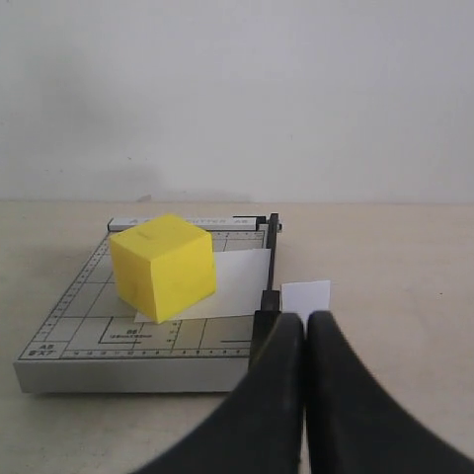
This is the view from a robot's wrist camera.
A gripper closing on the cube at (163, 257) needs an opening of about 89 mm.
